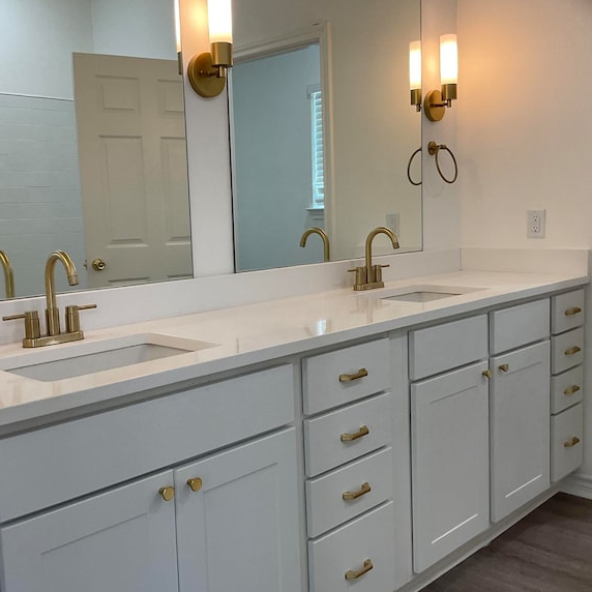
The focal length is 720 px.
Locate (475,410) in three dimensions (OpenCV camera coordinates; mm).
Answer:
(545, 347, 2197)

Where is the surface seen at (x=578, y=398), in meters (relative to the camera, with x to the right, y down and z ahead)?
(1.06, 0.39, 2.72)

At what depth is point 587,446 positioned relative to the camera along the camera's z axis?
2777 mm

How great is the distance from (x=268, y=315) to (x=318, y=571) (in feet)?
2.14

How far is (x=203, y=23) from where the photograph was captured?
1.99 meters

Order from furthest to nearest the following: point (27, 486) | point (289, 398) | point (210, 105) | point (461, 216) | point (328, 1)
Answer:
point (461, 216), point (328, 1), point (210, 105), point (289, 398), point (27, 486)

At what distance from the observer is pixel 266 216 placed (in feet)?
7.28

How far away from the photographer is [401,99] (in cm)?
273

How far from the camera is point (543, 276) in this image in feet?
8.77

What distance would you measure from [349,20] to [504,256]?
1116 millimetres

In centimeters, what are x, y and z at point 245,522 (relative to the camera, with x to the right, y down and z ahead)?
(-10, 46, 148)

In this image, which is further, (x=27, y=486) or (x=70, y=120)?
(x=70, y=120)

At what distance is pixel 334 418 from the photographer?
170 cm

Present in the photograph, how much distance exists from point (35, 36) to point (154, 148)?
1.39 feet

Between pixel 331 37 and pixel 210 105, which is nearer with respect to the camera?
pixel 210 105

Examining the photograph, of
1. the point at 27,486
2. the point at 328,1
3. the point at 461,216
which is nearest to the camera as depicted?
the point at 27,486

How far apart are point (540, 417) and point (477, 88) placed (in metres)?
1.33

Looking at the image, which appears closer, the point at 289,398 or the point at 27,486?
the point at 27,486

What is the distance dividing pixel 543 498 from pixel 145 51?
212 cm

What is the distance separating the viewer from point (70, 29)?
168cm

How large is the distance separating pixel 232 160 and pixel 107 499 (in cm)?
117

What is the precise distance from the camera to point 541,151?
2768mm

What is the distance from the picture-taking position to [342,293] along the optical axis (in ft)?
7.80
